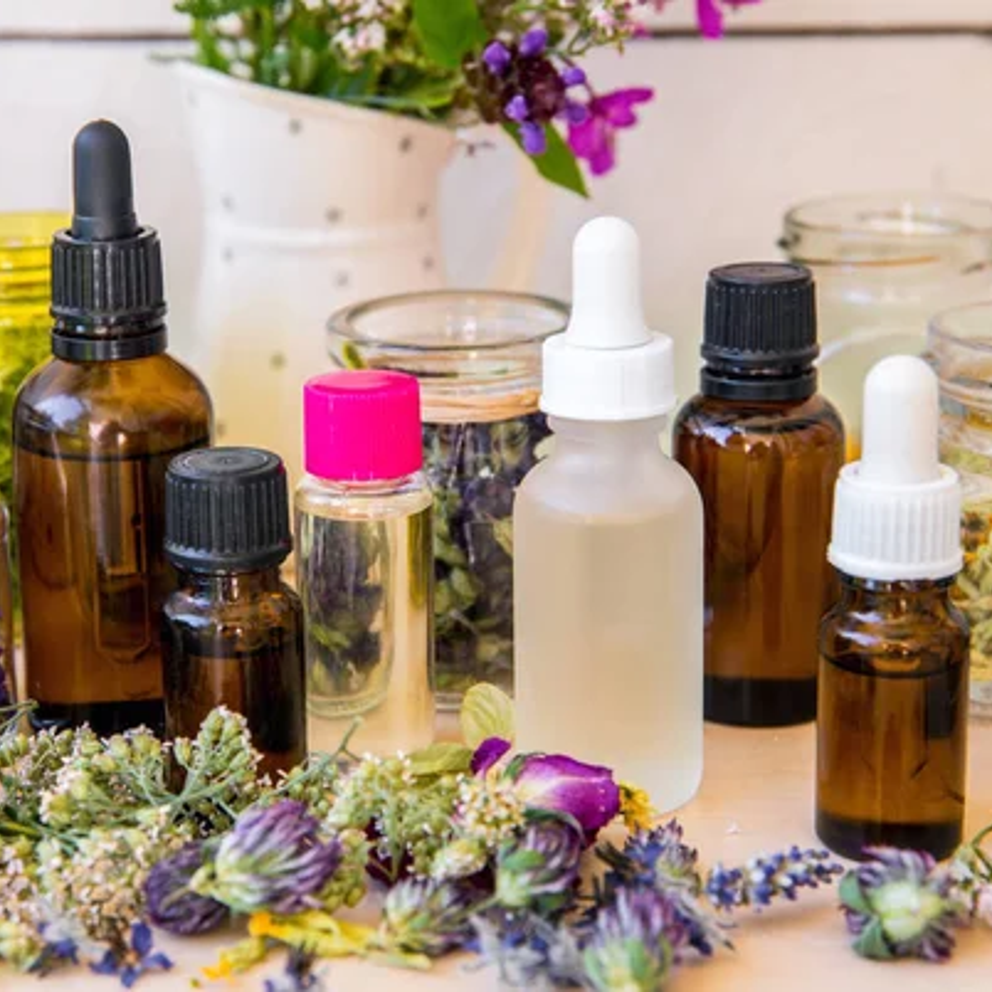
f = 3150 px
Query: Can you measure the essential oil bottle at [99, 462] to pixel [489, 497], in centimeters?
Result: Approximately 7.4 cm.
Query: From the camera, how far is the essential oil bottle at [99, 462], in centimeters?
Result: It's 58.2 cm away.
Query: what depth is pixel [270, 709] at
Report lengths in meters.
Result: I'd say 0.554 m.
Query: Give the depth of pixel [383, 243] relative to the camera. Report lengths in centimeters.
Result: Somewhere near 65.6 cm.
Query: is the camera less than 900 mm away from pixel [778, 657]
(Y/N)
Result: Y
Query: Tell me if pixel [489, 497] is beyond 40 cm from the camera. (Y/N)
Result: Y
